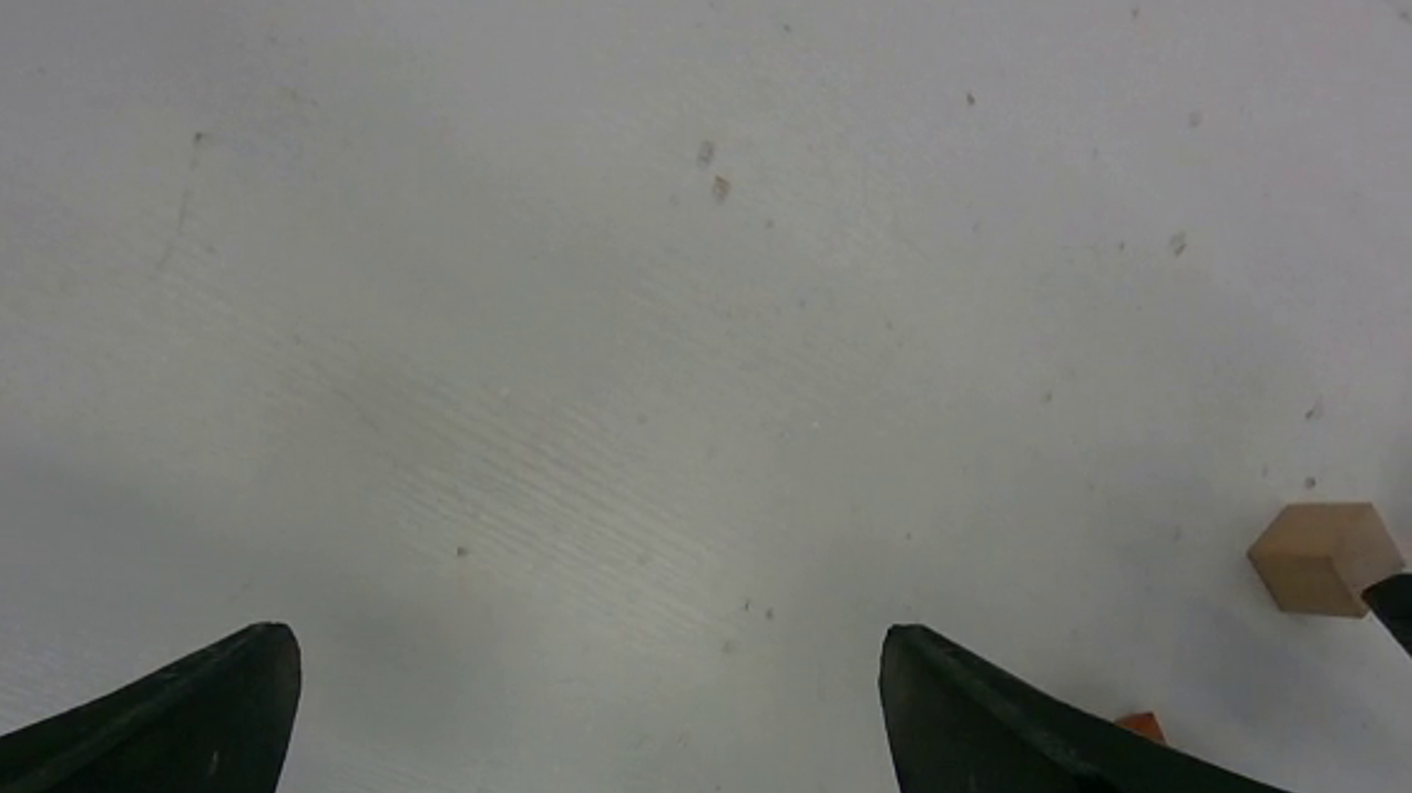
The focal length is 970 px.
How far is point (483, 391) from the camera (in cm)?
26.7
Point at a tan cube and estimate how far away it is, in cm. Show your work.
Location: (1321, 555)
Opposite edges: (1326, 503), (1326, 615)
Size in the image = 615 - 503 = 112 px
Real size ~ 4.1 cm
Depth = focal length * real size / size in the image = 970 * 4.1 / 112 = 35.5 cm
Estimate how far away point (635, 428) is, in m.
0.281
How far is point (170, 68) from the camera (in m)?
0.242
